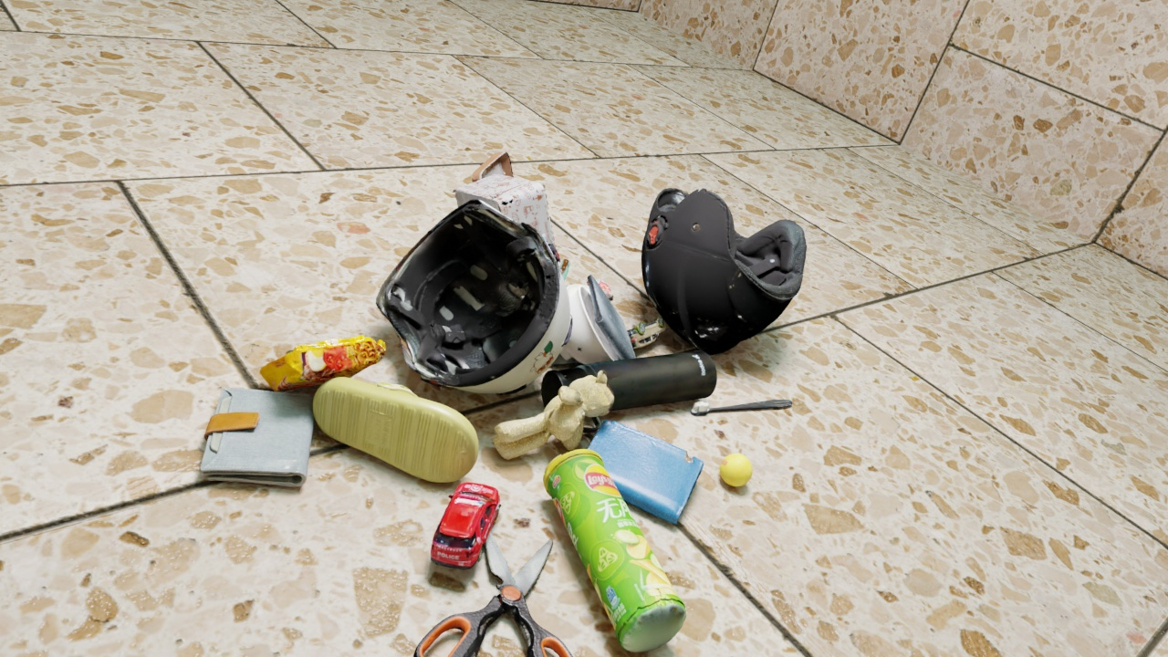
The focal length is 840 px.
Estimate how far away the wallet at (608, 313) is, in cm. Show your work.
Edge pixels: (591, 275), (622, 359)
Physical size across the view: about 12.7 cm
Apparent size = sqrt((622 - 591)^2 + (359 - 275)^2) = 90 px
Depth = focal length * physical size / apparent size = 840 * 12.7 / 90 = 118.5 cm
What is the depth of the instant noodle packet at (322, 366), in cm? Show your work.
Edge pixels: (260, 374), (386, 347)
Physical size across the view: about 14.6 cm
Apparent size = sqrt((386 - 260)^2 + (374 - 347)^2) = 129 px
Depth = focal length * physical size / apparent size = 840 * 14.6 / 129 = 95.1 cm
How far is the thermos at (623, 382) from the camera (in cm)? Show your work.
Edge pixels: (540, 395), (717, 372)
Physical size across the view: about 23.6 cm
Apparent size = sqrt((717 - 540)^2 + (395 - 372)^2) = 178 px
Depth = focal length * physical size / apparent size = 840 * 23.6 / 178 = 111.4 cm
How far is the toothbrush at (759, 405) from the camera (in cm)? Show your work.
Edge pixels: (691, 408), (791, 406)
Physical size across the view: about 14.2 cm
Apparent size = sqrt((791 - 691)^2 + (408 - 406)^2) = 100 px
Depth = focal length * physical size / apparent size = 840 * 14.2 / 100 = 119.3 cm
